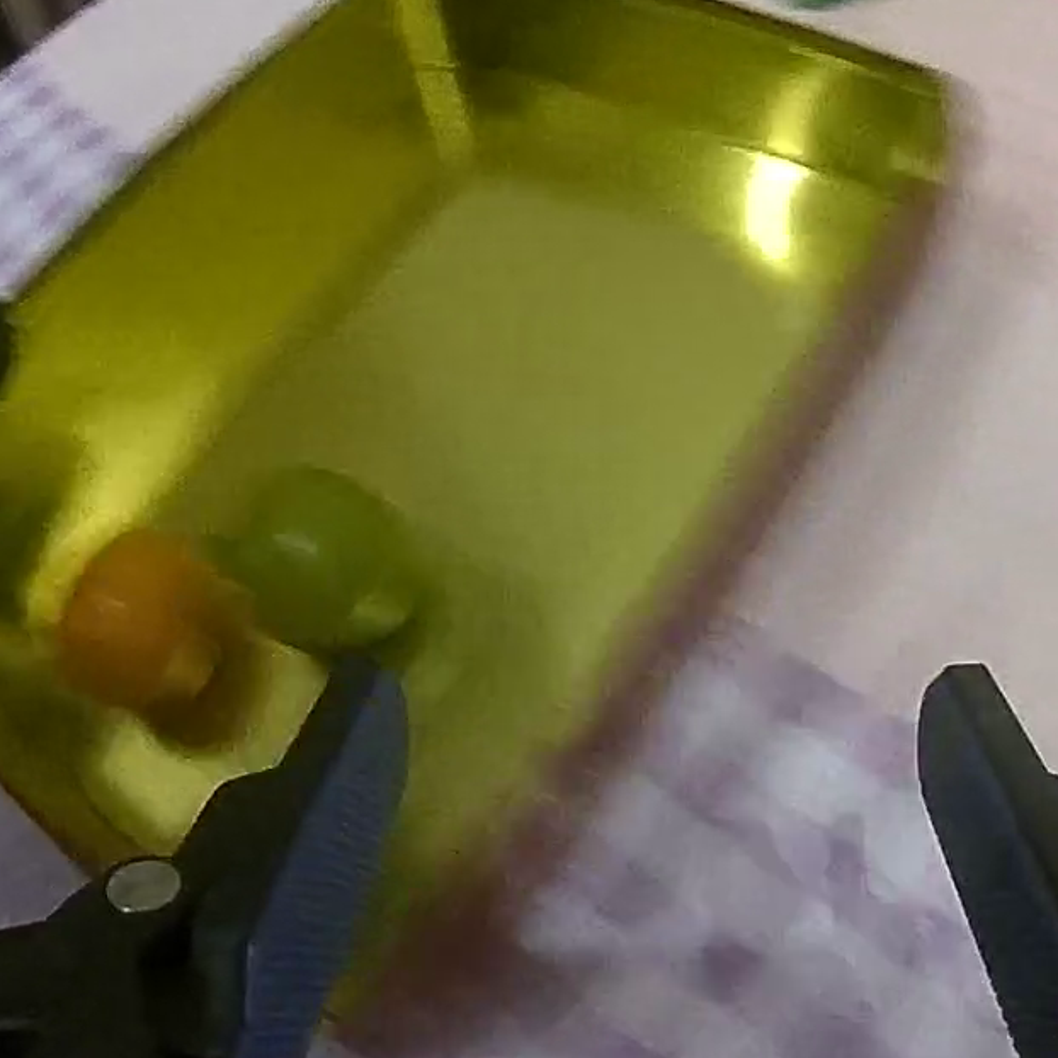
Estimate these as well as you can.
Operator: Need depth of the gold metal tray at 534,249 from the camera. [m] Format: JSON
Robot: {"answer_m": 0.270}
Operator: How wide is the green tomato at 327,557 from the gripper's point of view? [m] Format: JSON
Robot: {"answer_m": 0.039}
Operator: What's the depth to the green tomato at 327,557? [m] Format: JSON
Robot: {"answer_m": 0.192}
